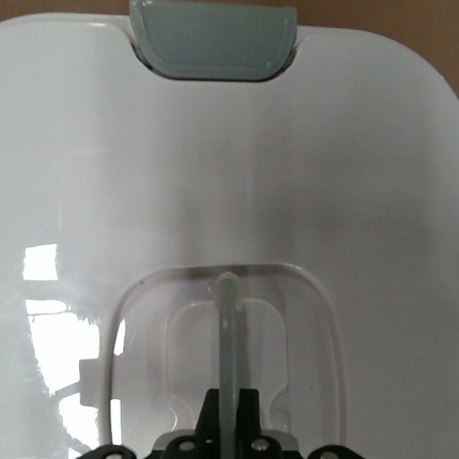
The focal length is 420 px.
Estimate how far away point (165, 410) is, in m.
0.211
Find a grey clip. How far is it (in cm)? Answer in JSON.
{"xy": [188, 40], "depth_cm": 21.4}
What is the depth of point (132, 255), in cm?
21.6
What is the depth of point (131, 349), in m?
0.214
